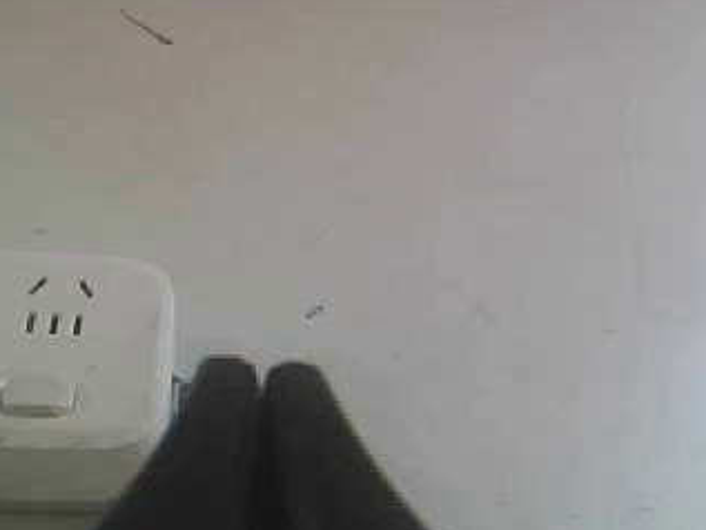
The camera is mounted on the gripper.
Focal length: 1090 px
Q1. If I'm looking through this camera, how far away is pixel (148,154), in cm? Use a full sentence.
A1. Along the camera's viewing axis, pixel (148,154) is 42.0 centimetres out.

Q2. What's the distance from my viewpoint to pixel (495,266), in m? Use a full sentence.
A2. Looking through the camera, pixel (495,266) is about 0.398 metres away.

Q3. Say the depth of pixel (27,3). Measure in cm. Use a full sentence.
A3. Pixel (27,3) has a depth from the camera of 49.6 centimetres.

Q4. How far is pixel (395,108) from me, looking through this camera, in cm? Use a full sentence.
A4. The z-distance from the camera to pixel (395,108) is 46.9 centimetres.

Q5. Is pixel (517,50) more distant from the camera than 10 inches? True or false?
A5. True.

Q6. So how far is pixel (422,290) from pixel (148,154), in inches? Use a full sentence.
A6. As the crow flies, pixel (422,290) to pixel (148,154) is 4.7 inches.

